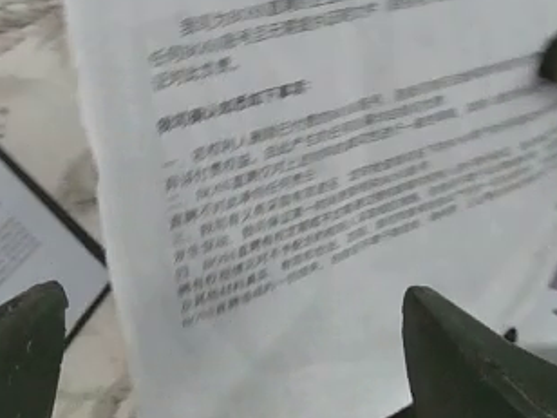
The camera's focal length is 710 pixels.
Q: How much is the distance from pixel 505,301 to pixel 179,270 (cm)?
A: 14.7
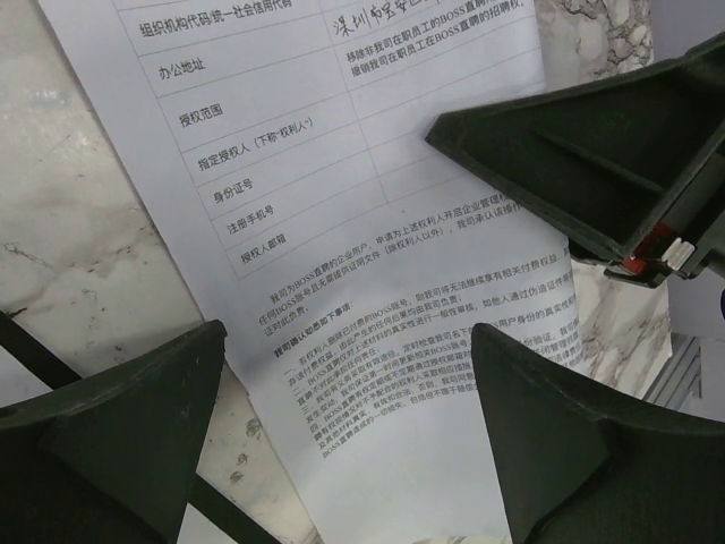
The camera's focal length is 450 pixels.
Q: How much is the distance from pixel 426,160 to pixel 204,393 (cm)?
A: 12.5
